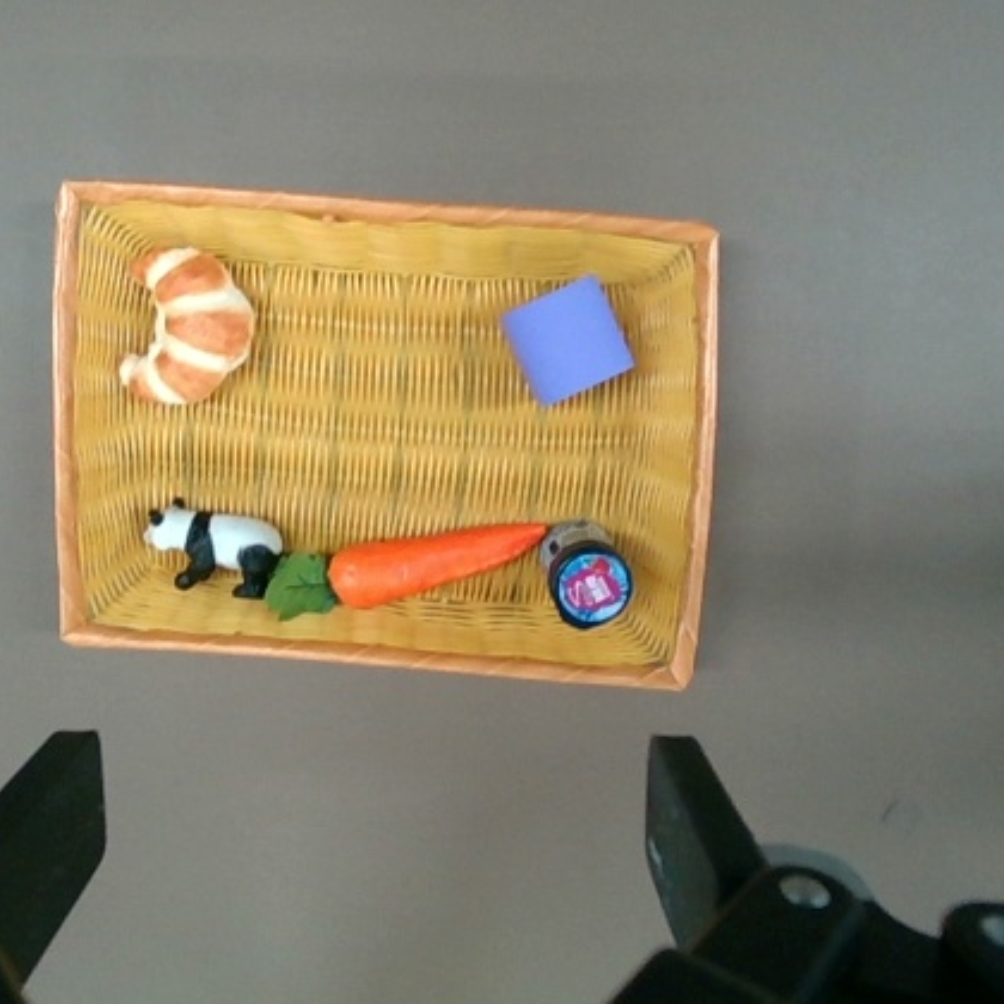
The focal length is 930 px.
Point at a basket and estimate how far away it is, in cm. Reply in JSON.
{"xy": [381, 417], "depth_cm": 61.9}
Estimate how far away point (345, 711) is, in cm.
64.1
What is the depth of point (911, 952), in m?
0.101
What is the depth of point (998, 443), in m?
0.617
